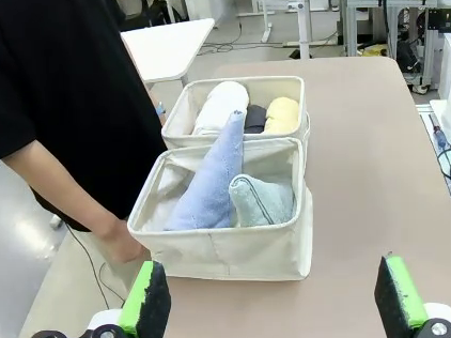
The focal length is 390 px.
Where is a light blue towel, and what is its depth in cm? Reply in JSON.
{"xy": [262, 202], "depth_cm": 54.9}
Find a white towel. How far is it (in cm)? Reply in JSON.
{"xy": [229, 97], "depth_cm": 83.2}
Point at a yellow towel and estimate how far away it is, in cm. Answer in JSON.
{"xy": [283, 110], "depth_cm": 84.5}
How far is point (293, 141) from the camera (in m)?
0.697
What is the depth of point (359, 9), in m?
2.734
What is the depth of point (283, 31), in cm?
373.6
